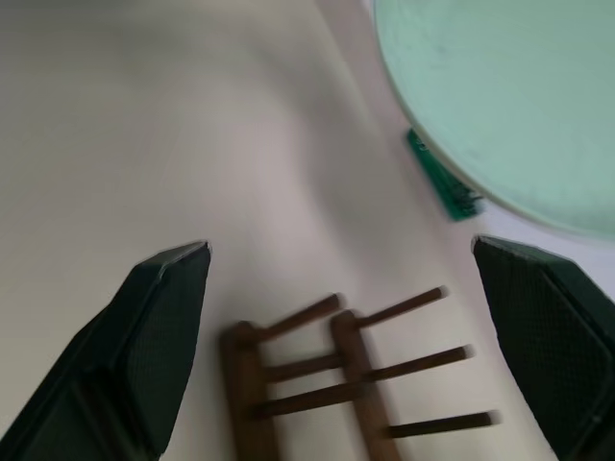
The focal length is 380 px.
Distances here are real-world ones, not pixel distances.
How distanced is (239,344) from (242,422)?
39mm

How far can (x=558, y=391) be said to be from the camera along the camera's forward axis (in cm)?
6.8

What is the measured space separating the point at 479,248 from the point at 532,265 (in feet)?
0.07

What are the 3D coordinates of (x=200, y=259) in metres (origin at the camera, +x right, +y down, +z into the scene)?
(-0.025, 0.007, 0.093)

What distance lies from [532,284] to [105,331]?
79 mm

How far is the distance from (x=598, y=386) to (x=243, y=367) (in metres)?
0.17

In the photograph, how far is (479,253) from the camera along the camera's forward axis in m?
0.10

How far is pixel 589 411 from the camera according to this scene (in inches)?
2.41

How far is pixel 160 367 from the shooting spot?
7.0 cm

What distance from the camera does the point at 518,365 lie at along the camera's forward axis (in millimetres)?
80

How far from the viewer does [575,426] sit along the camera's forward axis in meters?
0.06

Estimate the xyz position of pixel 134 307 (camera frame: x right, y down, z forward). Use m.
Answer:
(-0.029, 0.013, 0.065)

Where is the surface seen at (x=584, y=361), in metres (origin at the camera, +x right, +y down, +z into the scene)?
(0.046, 0.022, 0.062)

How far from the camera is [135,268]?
76 mm

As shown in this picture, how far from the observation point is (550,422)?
0.07 m

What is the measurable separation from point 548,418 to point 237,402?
0.16 meters

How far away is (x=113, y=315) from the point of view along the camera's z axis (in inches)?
2.52
